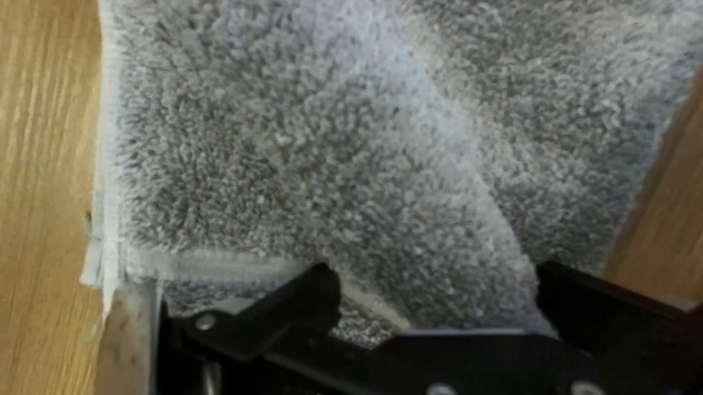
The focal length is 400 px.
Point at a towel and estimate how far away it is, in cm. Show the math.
Pixel: (307, 142)
Endpoints: (96, 173), (646, 173)
Span in the image = 646 − 96 = 550 px
True span ≈ 17.5 cm
Depth = focal length × true span ÷ span in the image = 400 × 17.5 ÷ 550 = 12.7 cm
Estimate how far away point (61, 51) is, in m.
0.121
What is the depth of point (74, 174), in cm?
13.0
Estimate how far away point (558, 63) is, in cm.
12.1
